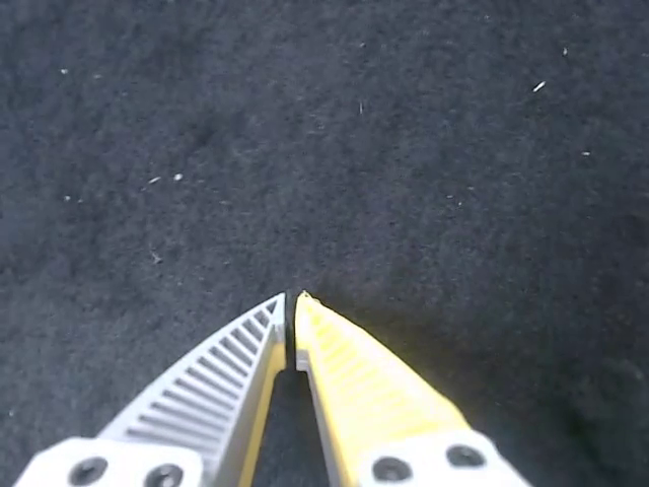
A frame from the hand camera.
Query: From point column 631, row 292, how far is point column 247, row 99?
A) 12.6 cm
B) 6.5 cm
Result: A
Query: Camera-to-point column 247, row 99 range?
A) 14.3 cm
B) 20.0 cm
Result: A
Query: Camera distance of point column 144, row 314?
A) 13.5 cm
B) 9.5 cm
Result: A
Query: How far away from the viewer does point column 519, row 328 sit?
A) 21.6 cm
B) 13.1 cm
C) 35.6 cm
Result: B
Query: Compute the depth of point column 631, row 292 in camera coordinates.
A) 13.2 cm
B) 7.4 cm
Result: A
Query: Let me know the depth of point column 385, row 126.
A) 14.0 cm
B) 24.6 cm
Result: A
